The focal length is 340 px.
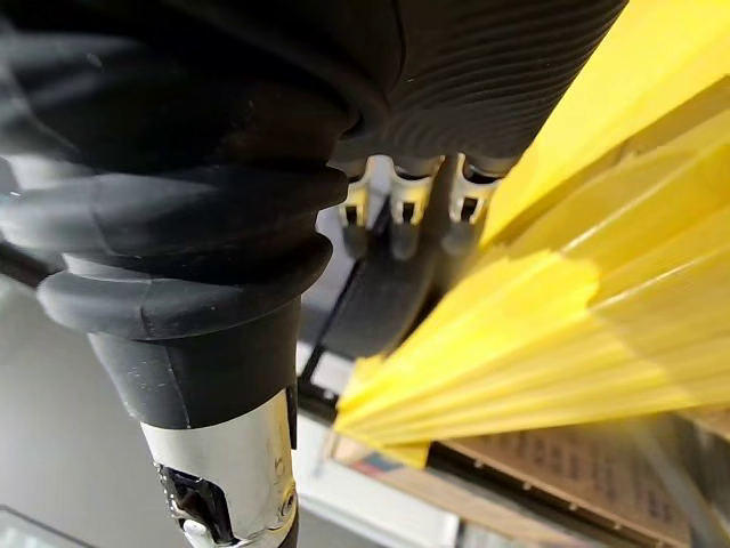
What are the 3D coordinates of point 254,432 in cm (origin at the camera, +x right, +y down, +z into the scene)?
(-2.6, 3.7, 8.9)

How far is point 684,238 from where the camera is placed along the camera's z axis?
0.070 metres

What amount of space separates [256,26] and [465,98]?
45 millimetres

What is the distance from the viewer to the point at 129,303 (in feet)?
0.201

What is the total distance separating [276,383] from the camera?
0.284ft

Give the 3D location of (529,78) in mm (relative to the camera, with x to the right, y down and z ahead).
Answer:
(34, -41, 67)

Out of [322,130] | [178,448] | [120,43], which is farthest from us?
[178,448]

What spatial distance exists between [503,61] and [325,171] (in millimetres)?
38

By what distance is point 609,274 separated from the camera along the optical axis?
8.7cm

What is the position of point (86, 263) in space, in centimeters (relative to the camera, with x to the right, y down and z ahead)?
(-4.8, -0.4, 6.1)

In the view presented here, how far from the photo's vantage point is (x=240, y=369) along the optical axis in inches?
3.04

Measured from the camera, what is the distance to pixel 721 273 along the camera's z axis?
0.070 metres

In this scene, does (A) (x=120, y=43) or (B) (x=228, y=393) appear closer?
(A) (x=120, y=43)

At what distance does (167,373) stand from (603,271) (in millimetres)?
107

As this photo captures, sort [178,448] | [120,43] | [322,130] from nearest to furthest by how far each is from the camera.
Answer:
1. [120,43]
2. [322,130]
3. [178,448]

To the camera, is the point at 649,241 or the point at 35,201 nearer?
the point at 35,201

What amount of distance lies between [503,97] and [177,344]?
85 millimetres

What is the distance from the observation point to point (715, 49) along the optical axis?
0.288 ft

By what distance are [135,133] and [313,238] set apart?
0.123 ft

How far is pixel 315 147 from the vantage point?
63 millimetres

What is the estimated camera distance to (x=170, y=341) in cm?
7.0

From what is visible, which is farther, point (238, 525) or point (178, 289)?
point (238, 525)
